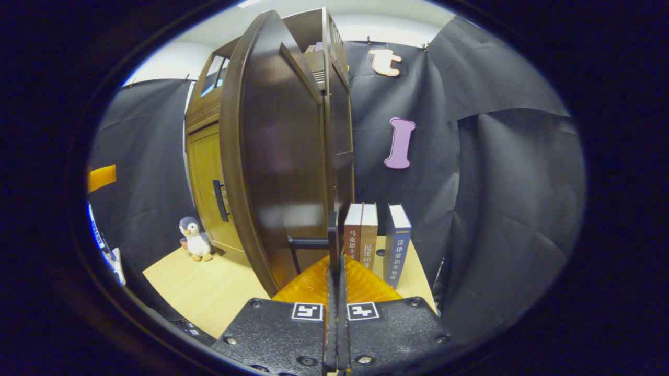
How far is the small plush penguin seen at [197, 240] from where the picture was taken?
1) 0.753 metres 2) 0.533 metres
2)
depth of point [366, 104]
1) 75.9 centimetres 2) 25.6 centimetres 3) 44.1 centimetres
1)
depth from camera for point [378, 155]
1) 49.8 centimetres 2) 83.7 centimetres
2)
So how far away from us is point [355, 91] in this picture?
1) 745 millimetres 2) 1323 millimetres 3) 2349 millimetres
1)
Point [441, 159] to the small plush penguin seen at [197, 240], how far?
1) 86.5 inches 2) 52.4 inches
2)
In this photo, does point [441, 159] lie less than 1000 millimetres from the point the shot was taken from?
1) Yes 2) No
1)
